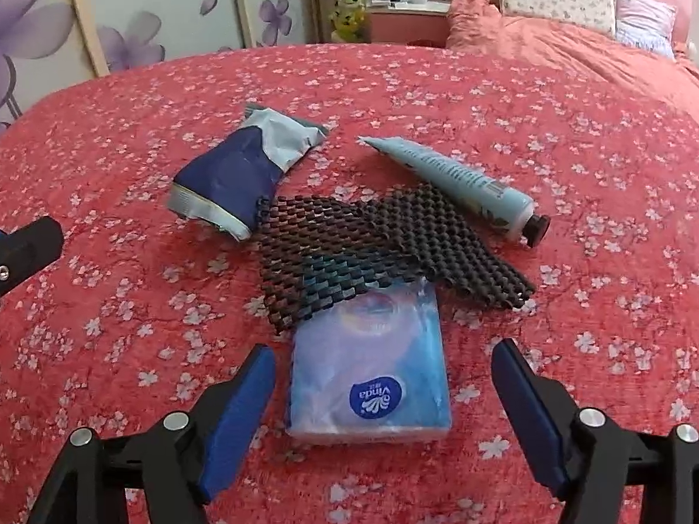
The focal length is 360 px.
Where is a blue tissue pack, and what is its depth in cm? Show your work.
Location: (372, 362)
Edges: (291, 367), (444, 359)
Size in pixels = sqrt((444 - 291)^2 + (367 - 359)^2) = 153 px
Physical size: about 5.2 cm
Depth = focal length * physical size / size in pixels = 360 * 5.2 / 153 = 12.2 cm
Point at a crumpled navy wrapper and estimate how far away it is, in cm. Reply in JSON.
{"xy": [237, 172], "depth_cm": 15.8}
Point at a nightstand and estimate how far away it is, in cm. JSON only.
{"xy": [407, 17], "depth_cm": 152.9}
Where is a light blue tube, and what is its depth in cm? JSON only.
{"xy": [457, 181], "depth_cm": 17.3}
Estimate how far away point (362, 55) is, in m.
0.338
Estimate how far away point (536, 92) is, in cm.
28.7
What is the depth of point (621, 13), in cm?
130.7
